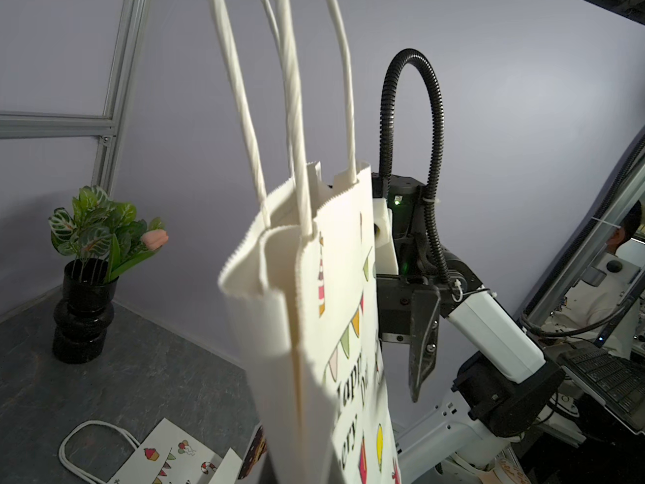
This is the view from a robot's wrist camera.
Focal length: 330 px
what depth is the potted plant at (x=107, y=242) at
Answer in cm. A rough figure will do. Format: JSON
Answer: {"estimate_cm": 62}
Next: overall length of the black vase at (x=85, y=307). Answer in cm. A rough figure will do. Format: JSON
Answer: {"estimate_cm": 20}
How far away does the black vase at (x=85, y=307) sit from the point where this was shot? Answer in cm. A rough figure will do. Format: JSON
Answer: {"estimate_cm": 63}
